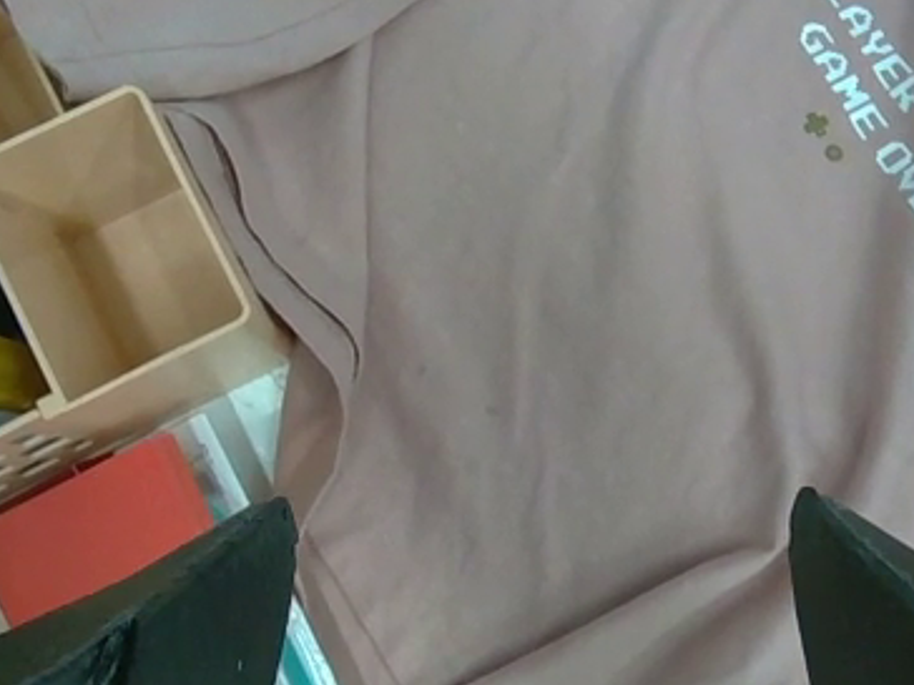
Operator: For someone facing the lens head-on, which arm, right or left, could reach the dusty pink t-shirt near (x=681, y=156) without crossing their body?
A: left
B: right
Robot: A
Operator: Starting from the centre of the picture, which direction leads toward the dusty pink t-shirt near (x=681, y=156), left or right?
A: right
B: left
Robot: A
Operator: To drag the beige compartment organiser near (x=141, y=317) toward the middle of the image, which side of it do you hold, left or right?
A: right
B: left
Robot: A
